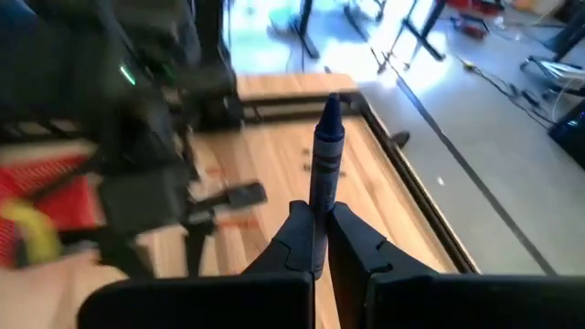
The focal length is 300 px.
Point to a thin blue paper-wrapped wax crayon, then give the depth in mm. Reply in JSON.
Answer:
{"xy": [325, 150], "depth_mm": 89}

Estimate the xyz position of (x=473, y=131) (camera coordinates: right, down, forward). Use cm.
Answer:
(135.1, -26.1, 228.2)

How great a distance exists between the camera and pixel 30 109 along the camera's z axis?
15.7cm

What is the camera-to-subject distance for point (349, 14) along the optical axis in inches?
123.14

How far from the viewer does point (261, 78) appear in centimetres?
75.9

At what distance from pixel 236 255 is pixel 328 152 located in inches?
16.70

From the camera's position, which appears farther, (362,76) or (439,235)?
(362,76)

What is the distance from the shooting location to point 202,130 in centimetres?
61.5

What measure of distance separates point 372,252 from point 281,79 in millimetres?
747

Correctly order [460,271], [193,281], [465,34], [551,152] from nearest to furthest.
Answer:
[193,281]
[460,271]
[551,152]
[465,34]

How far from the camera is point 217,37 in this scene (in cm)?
48.4

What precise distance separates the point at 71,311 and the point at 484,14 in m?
4.50

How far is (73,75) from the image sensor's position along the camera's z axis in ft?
0.54

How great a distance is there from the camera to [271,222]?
0.52 meters

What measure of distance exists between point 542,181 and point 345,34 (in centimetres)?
202.2

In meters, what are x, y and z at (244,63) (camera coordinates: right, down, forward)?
(-0.402, -0.754, 2.201)

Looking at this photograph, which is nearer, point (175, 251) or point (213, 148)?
point (175, 251)

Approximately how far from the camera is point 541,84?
9.760 ft
